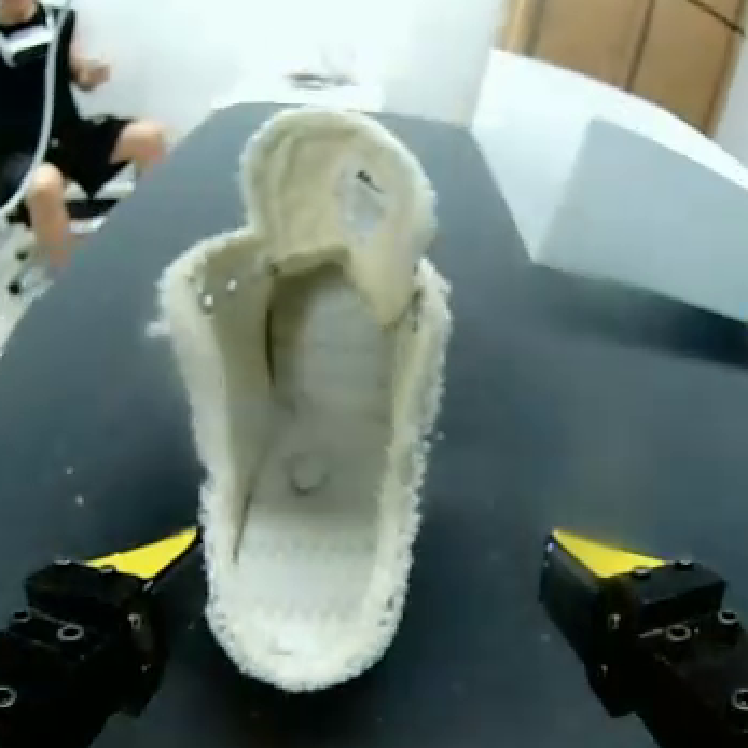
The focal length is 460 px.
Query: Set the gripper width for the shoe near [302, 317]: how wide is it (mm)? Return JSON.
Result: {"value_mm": 84}
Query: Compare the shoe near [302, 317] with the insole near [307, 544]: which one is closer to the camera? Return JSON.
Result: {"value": "insole"}
